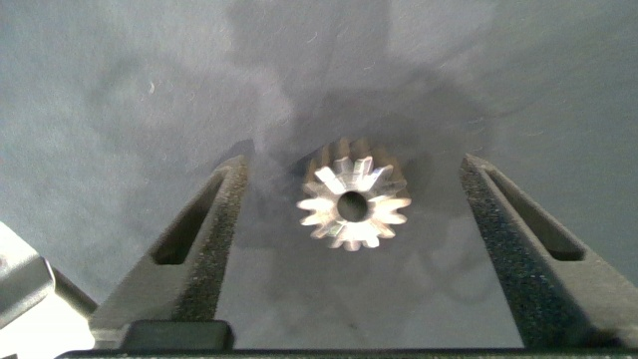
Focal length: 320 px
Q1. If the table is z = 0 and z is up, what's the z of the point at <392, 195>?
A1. Its height is 2.7 centimeters.

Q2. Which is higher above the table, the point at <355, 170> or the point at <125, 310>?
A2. It's the point at <125, 310>.

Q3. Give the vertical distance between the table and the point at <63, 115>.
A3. Its height is 0.0 centimeters.

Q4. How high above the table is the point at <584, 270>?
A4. Its height is 7.6 centimeters.

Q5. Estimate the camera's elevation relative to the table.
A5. It's 13.5 centimeters up.

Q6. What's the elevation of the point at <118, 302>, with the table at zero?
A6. It's 8.6 centimeters up.

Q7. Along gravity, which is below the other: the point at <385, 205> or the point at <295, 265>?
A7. The point at <295, 265> is lower.

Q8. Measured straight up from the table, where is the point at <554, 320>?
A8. Its height is 8.2 centimeters.

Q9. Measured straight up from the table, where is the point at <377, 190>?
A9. Its height is 2.6 centimeters.

